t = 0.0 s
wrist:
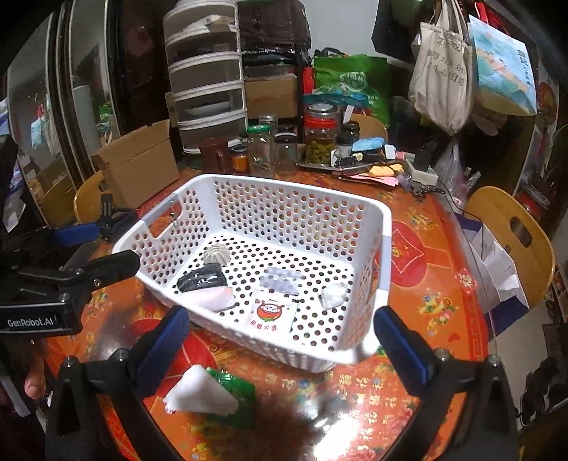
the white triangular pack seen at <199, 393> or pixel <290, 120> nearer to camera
white triangular pack seen at <199, 393>
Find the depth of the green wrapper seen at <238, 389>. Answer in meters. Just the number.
0.194
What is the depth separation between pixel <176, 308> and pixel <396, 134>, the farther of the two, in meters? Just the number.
0.785
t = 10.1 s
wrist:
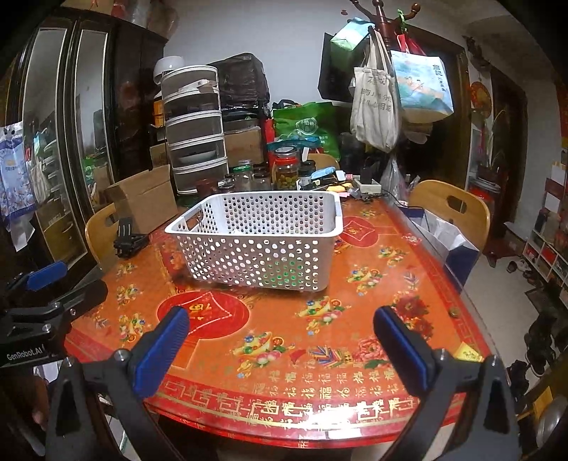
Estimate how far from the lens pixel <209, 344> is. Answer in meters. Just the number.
0.288
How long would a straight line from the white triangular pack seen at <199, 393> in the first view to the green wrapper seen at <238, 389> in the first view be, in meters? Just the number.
0.042
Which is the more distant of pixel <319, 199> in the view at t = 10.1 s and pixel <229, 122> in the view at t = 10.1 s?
pixel <229, 122> in the view at t = 10.1 s
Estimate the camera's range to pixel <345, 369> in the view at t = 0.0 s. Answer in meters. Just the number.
0.224
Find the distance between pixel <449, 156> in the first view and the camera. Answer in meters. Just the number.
0.577
